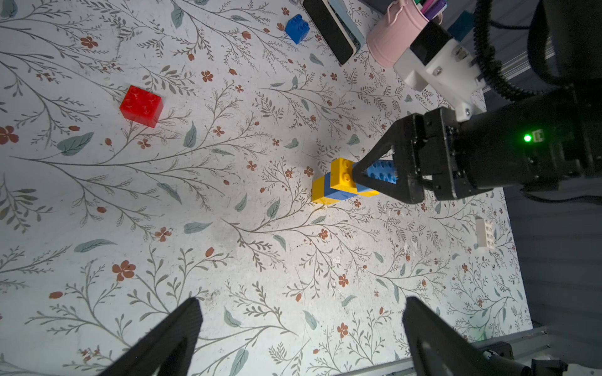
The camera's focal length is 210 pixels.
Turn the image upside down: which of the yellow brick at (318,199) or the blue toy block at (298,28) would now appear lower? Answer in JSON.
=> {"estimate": "the blue toy block"}
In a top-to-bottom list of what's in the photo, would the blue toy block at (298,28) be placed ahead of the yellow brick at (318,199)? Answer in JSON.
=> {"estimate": "yes"}
